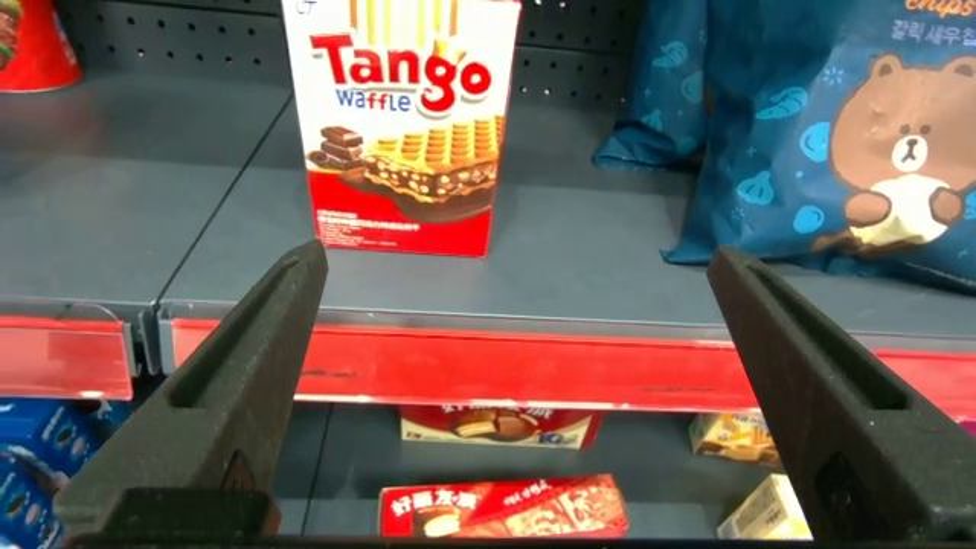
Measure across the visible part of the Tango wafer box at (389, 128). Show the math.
True size ≈ 11.0 cm
Endpoints: (301, 128), (505, 128)
Apparent size = 505 - 301 = 204 px
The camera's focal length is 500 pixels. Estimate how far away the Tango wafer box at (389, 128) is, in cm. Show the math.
Depth = focal length × true size / apparent size = 500 × 11.0 / 204 = 27.0 cm
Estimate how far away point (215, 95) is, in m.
0.46
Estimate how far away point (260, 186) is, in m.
0.36
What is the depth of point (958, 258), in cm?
30.1
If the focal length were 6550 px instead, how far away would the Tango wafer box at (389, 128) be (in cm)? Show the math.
Depth = focal length × true size / apparent size = 6550 × 11.0 / 204 = 353.2 cm
